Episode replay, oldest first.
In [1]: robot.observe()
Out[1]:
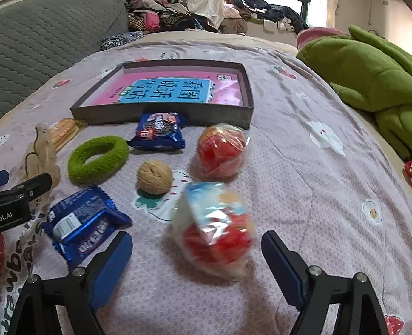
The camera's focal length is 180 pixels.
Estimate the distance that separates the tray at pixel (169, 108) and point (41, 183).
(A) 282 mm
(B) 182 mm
(B)
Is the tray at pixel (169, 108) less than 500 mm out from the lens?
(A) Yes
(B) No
(A)
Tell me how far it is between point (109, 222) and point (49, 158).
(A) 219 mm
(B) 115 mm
(B)
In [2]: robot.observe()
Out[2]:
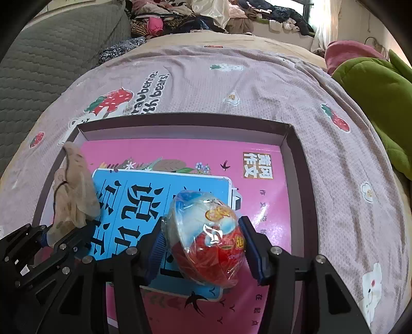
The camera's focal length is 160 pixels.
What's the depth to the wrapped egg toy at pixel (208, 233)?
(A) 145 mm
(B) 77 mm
(B)
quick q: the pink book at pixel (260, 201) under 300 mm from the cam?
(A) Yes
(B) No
(A)
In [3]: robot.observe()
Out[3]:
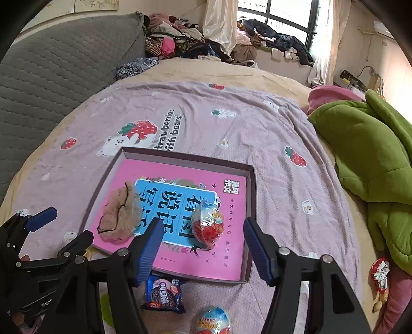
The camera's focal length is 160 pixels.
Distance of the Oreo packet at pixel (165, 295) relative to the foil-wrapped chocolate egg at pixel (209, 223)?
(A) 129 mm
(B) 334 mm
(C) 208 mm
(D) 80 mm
(A)
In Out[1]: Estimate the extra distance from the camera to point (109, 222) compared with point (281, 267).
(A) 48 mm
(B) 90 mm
(A)
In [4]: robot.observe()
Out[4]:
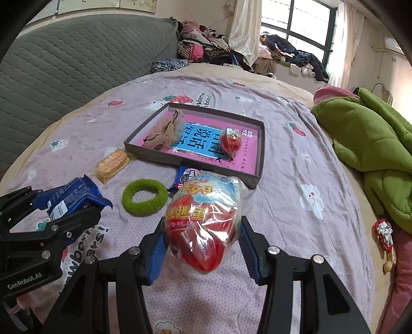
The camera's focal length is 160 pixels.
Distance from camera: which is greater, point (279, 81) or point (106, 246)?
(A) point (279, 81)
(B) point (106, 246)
(A)
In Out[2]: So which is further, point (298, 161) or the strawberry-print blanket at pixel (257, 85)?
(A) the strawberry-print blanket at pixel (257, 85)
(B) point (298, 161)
(A)
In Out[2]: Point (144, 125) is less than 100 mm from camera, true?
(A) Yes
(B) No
(B)
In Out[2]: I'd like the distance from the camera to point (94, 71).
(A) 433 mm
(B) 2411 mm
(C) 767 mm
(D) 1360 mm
(A)
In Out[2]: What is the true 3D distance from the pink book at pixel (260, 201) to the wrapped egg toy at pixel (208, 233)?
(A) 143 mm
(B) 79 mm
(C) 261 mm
(B)
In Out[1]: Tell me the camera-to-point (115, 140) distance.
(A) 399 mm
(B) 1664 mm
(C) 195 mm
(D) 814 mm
(C)
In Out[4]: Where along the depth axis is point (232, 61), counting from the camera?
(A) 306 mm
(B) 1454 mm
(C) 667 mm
(B)
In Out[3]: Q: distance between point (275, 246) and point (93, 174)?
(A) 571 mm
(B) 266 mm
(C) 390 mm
(C)
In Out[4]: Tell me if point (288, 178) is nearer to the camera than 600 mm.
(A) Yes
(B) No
(A)
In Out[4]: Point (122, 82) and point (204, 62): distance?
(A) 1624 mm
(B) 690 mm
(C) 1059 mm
(C)
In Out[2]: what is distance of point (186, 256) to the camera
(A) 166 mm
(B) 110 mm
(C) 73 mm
(C)
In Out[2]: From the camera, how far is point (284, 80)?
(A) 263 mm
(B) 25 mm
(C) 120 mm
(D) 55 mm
(A)
